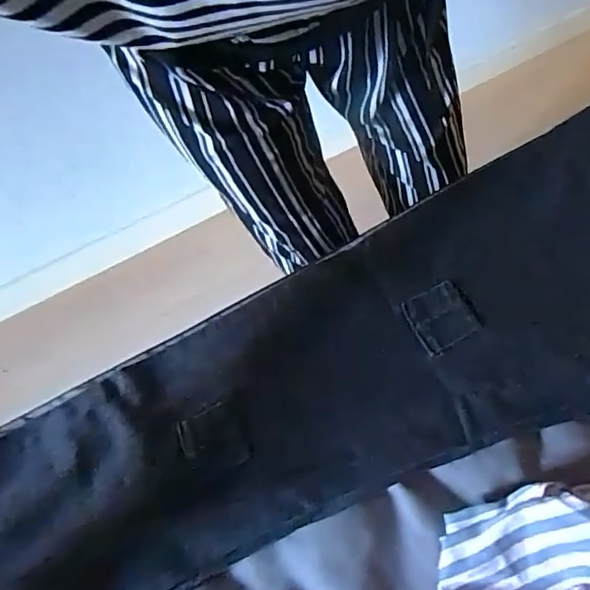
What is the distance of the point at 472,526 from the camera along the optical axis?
38.1cm

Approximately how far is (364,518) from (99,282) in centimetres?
103.9

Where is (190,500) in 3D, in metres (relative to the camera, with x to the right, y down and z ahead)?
(-0.078, 0.167, 0.468)

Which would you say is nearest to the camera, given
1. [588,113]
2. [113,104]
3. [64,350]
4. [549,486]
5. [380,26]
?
[549,486]

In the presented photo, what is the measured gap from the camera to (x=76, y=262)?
1283 mm

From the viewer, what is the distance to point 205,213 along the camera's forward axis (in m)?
1.34

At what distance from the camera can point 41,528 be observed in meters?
0.50

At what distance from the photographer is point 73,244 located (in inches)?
48.85

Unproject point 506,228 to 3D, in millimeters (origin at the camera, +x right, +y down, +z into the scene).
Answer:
(232, -73, 543)

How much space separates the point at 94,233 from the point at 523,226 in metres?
0.98

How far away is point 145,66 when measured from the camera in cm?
50.7

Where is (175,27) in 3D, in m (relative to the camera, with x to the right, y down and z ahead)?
(-0.056, -0.135, 0.283)

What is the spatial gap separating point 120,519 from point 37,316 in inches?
36.64

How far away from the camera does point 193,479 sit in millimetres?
478

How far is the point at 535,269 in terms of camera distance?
1.674 feet

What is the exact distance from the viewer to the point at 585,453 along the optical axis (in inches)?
16.31

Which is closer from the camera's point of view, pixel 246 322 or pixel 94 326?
pixel 246 322

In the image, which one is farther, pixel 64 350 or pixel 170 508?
pixel 64 350

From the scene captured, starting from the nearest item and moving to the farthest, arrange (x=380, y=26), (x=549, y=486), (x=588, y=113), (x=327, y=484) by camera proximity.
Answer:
1. (x=549, y=486)
2. (x=327, y=484)
3. (x=380, y=26)
4. (x=588, y=113)

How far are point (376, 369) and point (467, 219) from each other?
0.20m

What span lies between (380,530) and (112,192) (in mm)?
1047

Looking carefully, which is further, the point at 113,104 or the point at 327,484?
the point at 113,104

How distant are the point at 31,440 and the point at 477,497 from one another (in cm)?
39.3
